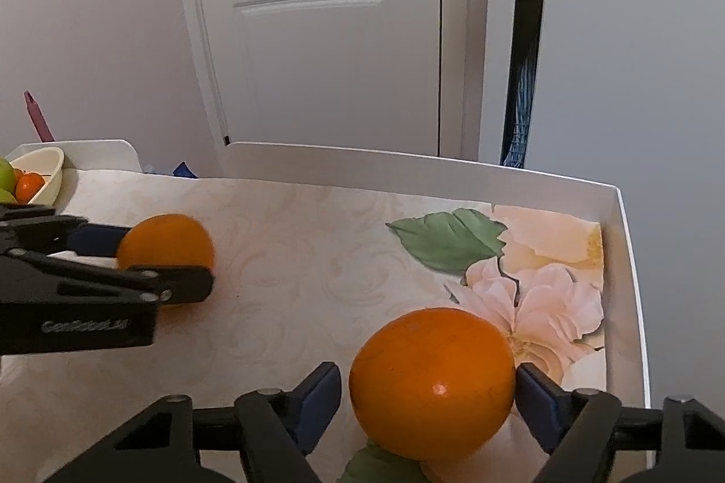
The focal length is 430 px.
Q: In this picture, how far from the camera is the tangerine at x=433, y=381? Tell me briefly.
A: It's 0.117 metres away.
Q: Hey, how wide's the tangerine at x=433, y=381? Tell me briefly.
A: I'd say 0.051 metres.
